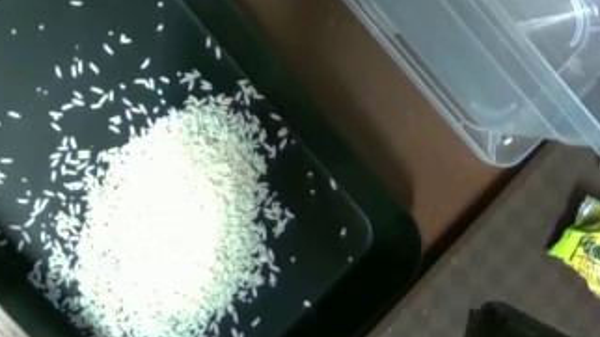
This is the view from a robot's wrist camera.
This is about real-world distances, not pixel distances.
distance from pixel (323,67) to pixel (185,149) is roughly 10 cm
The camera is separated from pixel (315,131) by 36 cm.
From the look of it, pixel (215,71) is 34 cm from the camera.
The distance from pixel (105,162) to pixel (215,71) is 8 cm.
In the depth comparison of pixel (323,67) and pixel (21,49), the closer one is pixel (21,49).
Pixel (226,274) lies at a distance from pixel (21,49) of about 17 cm.
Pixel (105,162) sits 32 cm from the camera.
